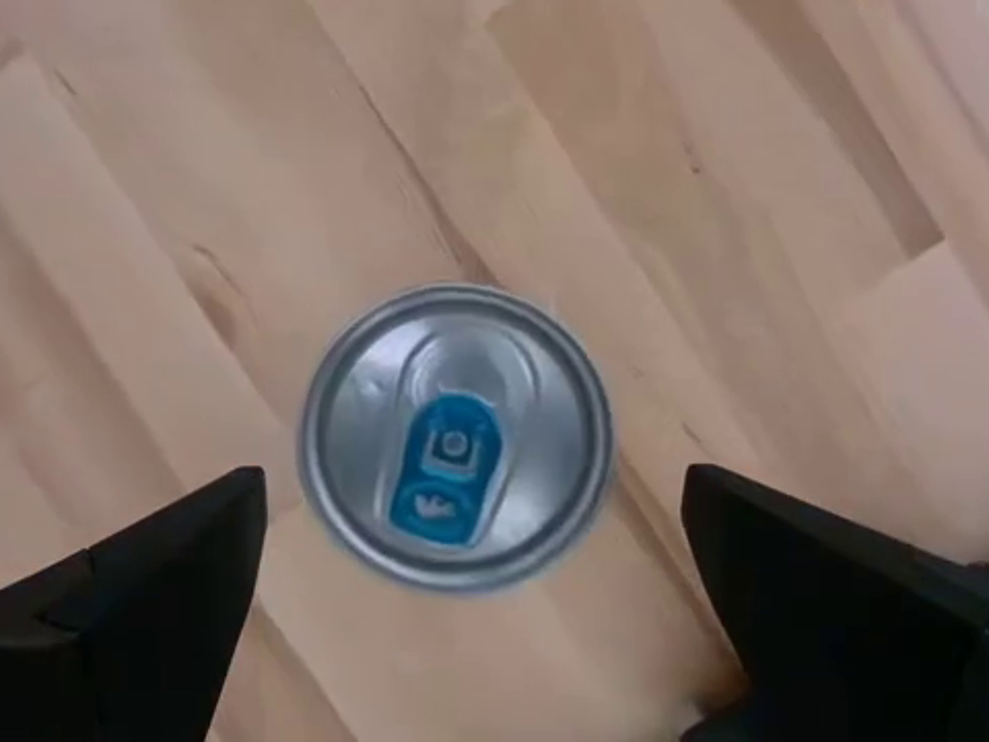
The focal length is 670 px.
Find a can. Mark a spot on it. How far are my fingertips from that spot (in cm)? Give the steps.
Where the fingertips would meet: at (482, 487), depth ≈ 10.9 cm
Can: at (454, 454), depth ≈ 24.6 cm
Forward = object depth − fingertip depth = 24.6 − 10.9 = 13.7 cm
Right of the fingertips ≈ 0.3 cm
Down from the fingertips ≈ 1.1 cm
Total distance = √(forward² + right² + down²) = √(13.7² + 0.3² + 1.1²) = 13.7 cm
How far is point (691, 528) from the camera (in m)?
0.107
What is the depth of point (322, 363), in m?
0.245
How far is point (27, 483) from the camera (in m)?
0.254
